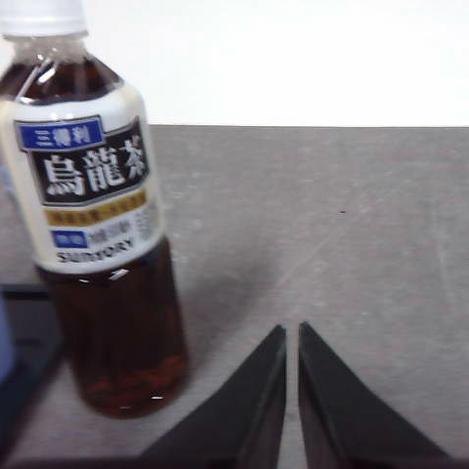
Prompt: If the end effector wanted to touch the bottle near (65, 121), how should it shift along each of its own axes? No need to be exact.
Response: Go 8 centimetres to the left, 5 centimetres up and 6 centimetres forward.

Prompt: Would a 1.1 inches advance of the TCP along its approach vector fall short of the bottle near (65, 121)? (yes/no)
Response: yes

